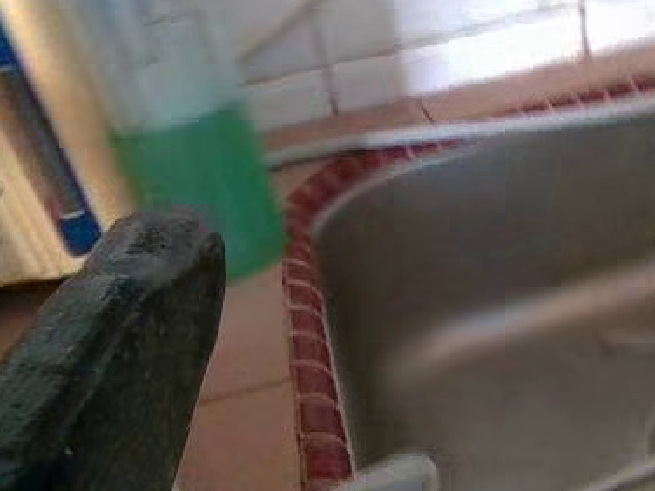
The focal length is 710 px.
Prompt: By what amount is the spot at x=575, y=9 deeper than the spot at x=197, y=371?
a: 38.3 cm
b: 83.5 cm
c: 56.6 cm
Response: a

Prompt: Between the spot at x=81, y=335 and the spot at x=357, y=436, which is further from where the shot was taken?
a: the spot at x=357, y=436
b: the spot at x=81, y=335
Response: a

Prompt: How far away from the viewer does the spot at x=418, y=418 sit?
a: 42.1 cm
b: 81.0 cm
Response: a

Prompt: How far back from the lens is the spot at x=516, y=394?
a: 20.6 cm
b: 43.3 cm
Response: b

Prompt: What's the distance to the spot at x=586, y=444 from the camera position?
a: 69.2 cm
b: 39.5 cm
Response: b

